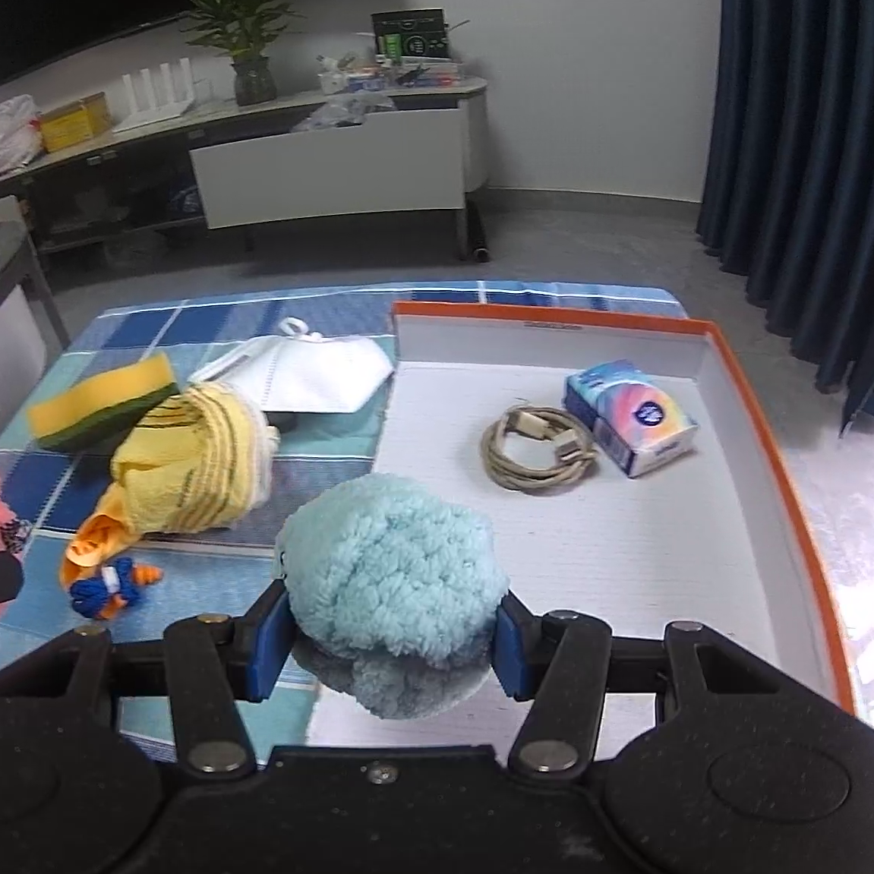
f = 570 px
How far is the box at pixel (81, 121) from where the picture was taken? Tell me briefly. Answer: The box at pixel (81, 121) has a depth from the camera of 125.5cm.
Could you tell me the width of the pale blue plush at pixel (398, 583)? Tell me briefly. Answer: Width-wise, the pale blue plush at pixel (398, 583) comes in at 4.4cm.
